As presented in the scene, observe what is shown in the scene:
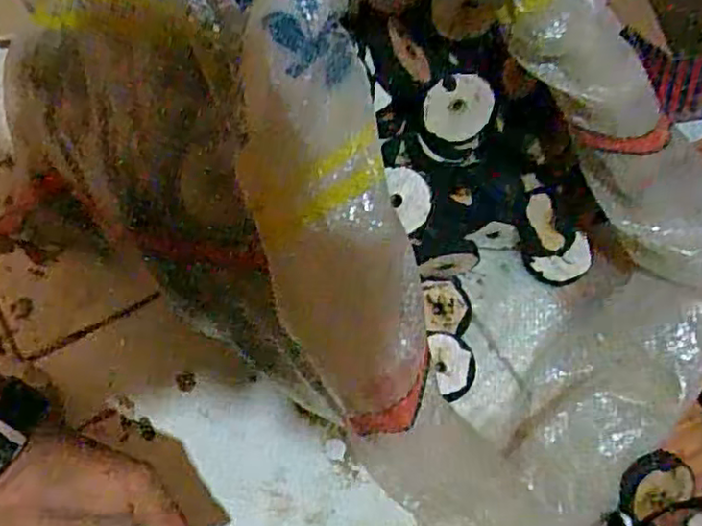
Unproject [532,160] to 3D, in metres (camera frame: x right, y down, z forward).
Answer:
(0.132, -0.074, 0.480)

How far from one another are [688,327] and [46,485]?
0.397m

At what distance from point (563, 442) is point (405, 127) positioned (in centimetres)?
23.7

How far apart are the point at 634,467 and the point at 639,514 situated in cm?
3.1

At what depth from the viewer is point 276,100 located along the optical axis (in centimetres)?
29.8

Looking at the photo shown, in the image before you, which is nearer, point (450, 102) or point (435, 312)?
point (450, 102)

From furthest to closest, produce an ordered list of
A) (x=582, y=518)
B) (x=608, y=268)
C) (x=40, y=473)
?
(x=608, y=268) > (x=582, y=518) > (x=40, y=473)

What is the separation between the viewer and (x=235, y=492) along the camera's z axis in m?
0.446

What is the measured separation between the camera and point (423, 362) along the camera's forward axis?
330 millimetres

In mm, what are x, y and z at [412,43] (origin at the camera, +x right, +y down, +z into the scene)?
(39, -140, 423)

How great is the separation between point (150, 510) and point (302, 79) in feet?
0.813

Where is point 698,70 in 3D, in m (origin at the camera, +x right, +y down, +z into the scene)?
(0.263, -0.146, 0.501)

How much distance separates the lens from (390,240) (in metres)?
0.299

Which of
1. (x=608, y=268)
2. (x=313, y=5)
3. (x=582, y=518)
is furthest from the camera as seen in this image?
(x=608, y=268)

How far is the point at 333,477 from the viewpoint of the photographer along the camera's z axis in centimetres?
45.3

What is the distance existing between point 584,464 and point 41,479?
321 millimetres

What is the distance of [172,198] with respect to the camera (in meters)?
0.366

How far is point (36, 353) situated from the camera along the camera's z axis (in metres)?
0.481

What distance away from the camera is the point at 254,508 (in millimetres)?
444

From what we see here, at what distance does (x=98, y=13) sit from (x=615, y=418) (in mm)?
396

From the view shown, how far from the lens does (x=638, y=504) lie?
0.431m

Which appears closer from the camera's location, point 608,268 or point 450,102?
point 450,102

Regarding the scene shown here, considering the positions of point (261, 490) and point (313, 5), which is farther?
point (261, 490)
